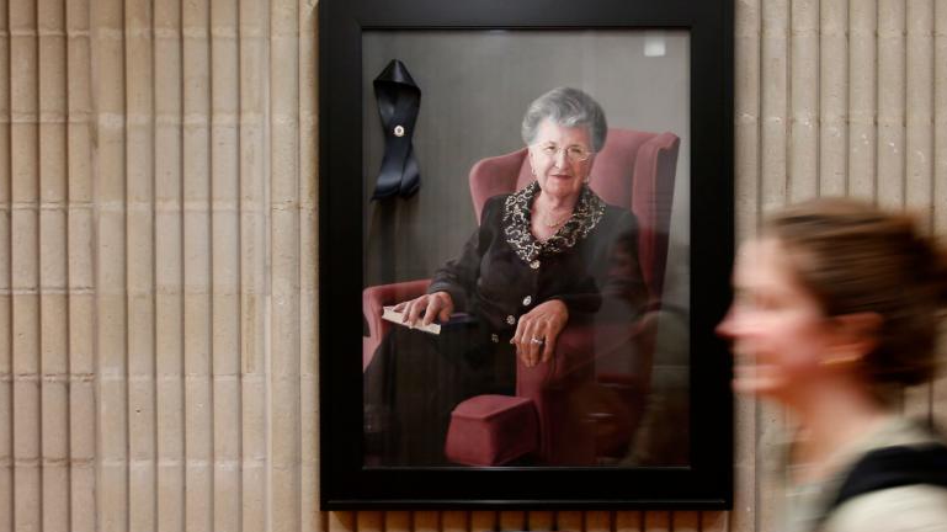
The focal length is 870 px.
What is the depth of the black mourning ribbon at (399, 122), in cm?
220.7
